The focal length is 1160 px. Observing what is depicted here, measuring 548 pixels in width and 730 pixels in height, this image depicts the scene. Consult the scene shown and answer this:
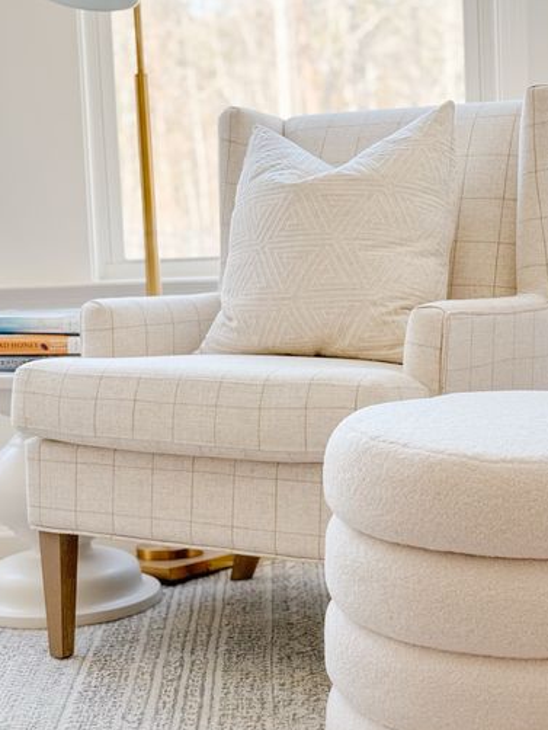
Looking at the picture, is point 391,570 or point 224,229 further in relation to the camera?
point 224,229

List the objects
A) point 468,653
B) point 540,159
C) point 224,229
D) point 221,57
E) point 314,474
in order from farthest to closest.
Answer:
1. point 221,57
2. point 224,229
3. point 540,159
4. point 314,474
5. point 468,653

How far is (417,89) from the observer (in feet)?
9.74

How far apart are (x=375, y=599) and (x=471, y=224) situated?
1.16m

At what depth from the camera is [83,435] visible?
76.0 inches

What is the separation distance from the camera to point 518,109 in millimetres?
2309

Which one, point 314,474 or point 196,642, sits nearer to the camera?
point 314,474

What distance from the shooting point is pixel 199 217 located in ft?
9.99

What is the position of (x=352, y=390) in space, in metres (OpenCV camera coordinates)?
(0.12, 0.04, 1.71)

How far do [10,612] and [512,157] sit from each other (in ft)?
4.40

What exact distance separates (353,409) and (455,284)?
654 mm

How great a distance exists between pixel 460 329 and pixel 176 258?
1.40 metres

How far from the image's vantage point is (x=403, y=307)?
6.78ft

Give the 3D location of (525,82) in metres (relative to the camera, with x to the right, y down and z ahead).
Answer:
(0.62, -0.70, 2.84)

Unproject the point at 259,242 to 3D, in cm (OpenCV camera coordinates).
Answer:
(-3, -23, 219)

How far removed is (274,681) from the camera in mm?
1942

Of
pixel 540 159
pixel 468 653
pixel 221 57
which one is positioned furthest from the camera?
pixel 221 57

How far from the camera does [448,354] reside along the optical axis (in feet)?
5.77

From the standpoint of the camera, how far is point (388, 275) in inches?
81.9

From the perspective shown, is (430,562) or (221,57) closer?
(430,562)

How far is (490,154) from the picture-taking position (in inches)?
90.0

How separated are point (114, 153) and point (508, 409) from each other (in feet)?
5.90

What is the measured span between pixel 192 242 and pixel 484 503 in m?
1.97
